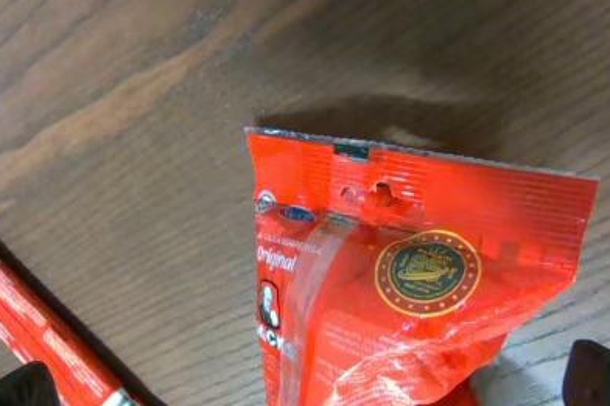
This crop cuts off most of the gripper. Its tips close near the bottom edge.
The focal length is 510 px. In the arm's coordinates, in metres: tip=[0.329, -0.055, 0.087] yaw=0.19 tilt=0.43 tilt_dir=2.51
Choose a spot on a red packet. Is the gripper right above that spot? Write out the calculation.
Red packet: at (13, 311)
Going straight down, the gripper lands at: (341, 327)
Gap right in the picture: about -0.168 m
Gap up in the picture: about -0.030 m (as if seen from straight overhead; perspective puts the point's pixel above the landing spot)
Picture right, in the arm's axes = (cos(yaw), sin(yaw)) = (cos(0.19), sin(0.19)) = (0.982, 0.189)
Picture up, in the arm's axes = (-sin(yaw), cos(yaw)) = (-0.189, 0.982)
Move = gap right * picture right + gap up * picture up = -0.168 * (0.982, 0.189) + (-0.030) * (-0.189, 0.982) = (-0.159, -0.061) m
Target = tip + move = (0.329, -0.055) + (-0.159, -0.061) = (0.170, -0.116) m
Length of the move = sqrt((-0.159)^2 + (-0.061)^2) = 0.170 m
Lined up (within 0.02 m)? 0.170 >= 0.02, so no
